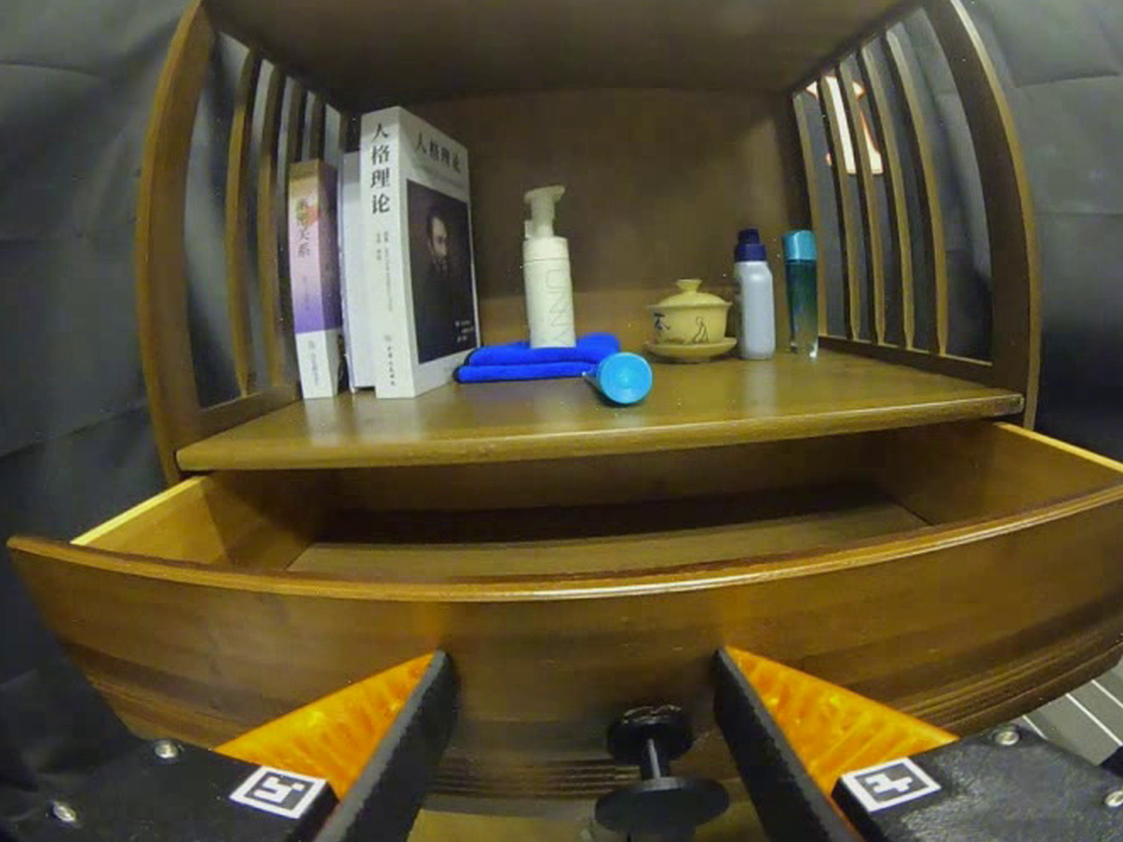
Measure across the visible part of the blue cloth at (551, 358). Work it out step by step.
True size ≈ 13.6 cm
Edges: (457, 368), (619, 352)
Size in the image = √((619 - 457)² + (368 - 352)²) = 163 px
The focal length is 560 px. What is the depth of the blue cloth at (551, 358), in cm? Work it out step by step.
Depth = focal length · true size / size in the image = 560 · 13.6 / 163 = 46.7 cm
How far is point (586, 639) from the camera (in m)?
0.137
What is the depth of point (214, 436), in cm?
30.6
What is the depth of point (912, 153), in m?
0.322
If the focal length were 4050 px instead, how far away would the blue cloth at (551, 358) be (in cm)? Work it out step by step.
Depth = focal length · true size / size in the image = 4050 · 13.6 / 163 = 337.9 cm
